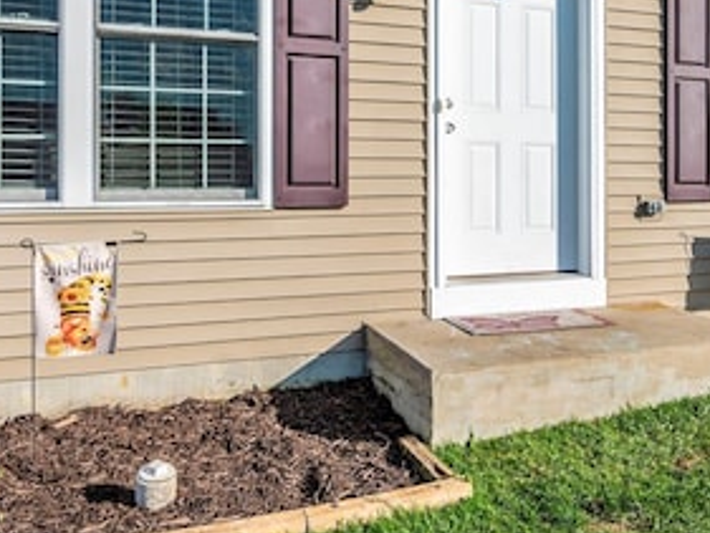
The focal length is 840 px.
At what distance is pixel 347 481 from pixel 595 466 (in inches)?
35.8

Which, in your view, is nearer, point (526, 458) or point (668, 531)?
point (668, 531)

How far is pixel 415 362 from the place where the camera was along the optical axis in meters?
3.54

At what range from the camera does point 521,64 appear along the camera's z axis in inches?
175

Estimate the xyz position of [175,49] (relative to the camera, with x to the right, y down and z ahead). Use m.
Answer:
(-0.79, -0.98, 3.88)

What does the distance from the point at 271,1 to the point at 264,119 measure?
0.55 meters

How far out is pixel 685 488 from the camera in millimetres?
2930

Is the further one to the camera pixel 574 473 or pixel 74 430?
pixel 74 430

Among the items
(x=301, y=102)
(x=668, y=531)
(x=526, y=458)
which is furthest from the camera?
(x=301, y=102)

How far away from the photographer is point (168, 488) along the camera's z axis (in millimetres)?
3000

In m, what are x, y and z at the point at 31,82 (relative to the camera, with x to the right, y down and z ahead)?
(-1.33, -0.79, 3.73)

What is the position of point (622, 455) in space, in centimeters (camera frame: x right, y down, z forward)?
(103, 72, 320)

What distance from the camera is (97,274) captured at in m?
3.61

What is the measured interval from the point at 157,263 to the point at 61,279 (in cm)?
47

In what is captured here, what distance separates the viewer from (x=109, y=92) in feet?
12.5

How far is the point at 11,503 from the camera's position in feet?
10.2

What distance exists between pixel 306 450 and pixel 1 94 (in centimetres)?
193

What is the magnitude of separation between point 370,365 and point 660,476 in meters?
1.57

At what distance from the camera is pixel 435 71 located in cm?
417

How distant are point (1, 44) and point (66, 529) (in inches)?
78.2

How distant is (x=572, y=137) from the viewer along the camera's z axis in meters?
4.56

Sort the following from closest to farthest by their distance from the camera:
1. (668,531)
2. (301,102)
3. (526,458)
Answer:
1. (668,531)
2. (526,458)
3. (301,102)
